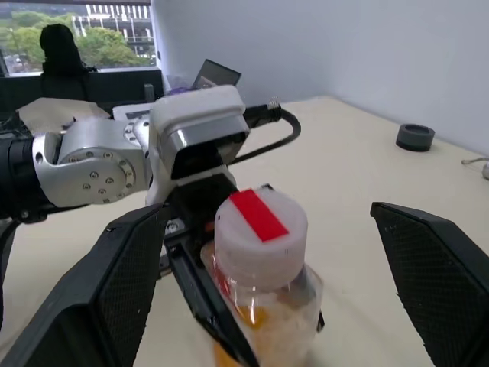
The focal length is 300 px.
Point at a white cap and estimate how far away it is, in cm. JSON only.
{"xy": [269, 264], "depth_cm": 11.6}
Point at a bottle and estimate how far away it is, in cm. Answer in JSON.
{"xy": [254, 259], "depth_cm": 11.4}
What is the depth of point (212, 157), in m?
0.17
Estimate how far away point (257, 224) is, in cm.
12.1
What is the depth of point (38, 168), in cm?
21.1
